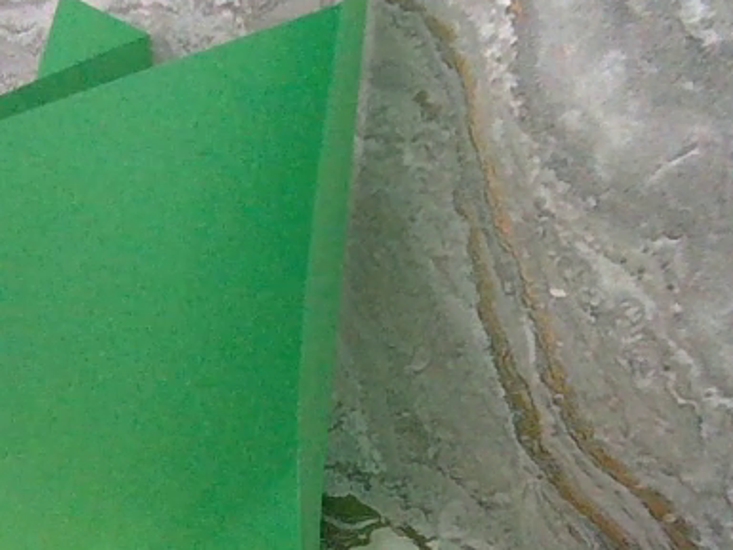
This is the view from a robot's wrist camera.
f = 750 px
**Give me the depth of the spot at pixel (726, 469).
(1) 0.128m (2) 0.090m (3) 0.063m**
2

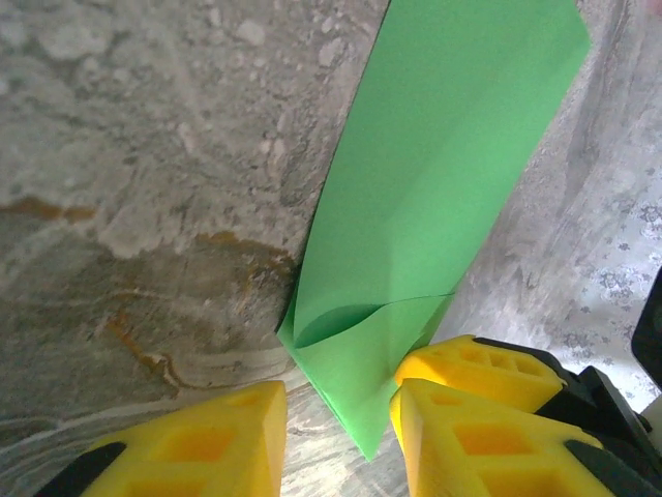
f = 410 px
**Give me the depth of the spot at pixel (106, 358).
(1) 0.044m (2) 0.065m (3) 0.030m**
2

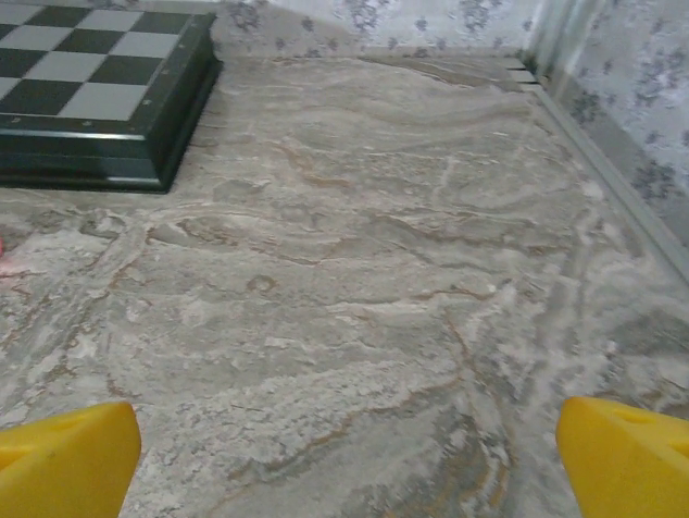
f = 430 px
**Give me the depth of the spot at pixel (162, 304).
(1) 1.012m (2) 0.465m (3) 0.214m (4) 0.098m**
3

